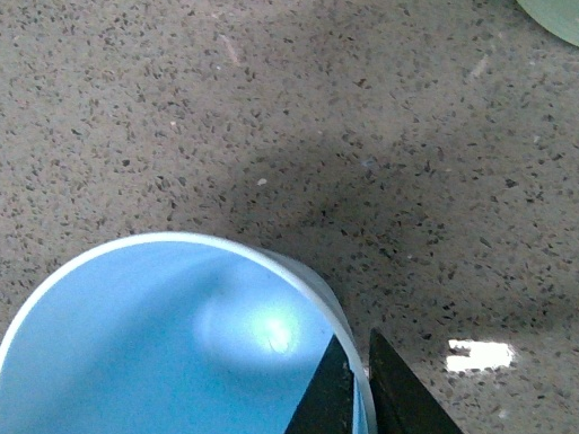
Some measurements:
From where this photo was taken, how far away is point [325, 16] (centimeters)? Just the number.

15.9

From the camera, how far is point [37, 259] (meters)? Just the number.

0.181

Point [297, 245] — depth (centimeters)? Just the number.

15.9

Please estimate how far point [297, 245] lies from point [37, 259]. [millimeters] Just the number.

105

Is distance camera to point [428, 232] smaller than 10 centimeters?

no

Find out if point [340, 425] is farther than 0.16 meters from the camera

no

